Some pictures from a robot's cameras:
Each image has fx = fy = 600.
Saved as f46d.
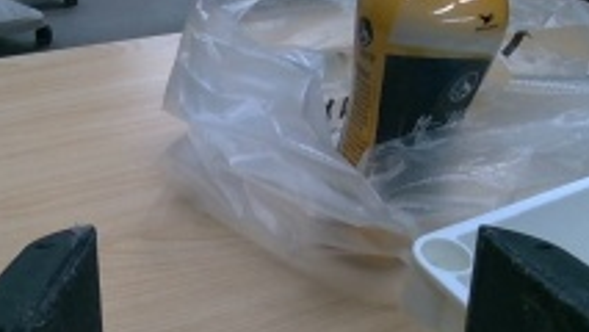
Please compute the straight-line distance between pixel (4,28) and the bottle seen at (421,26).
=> 1.779 m
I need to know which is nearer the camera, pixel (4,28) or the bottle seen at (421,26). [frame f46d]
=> The bottle seen at (421,26)
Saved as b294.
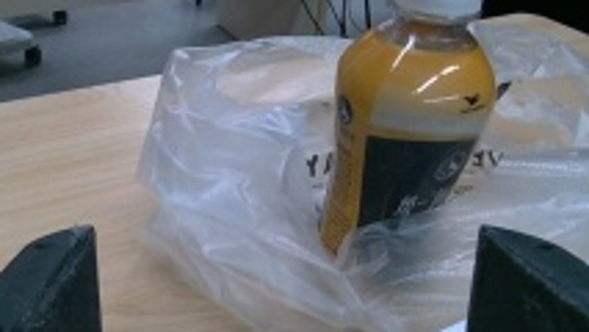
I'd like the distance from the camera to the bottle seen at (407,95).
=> 0.214 m
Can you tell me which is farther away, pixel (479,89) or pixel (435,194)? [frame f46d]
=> Pixel (479,89)
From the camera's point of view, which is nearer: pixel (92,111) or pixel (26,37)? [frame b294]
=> Pixel (92,111)
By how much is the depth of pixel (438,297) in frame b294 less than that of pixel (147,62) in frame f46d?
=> 0.266 m
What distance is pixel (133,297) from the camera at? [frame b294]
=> 0.286 m
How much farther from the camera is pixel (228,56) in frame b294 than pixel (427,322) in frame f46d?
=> 0.153 m
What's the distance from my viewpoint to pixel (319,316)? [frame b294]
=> 0.196 m
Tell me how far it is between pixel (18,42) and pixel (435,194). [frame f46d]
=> 1.885 m
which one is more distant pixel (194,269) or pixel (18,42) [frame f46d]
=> Pixel (18,42)
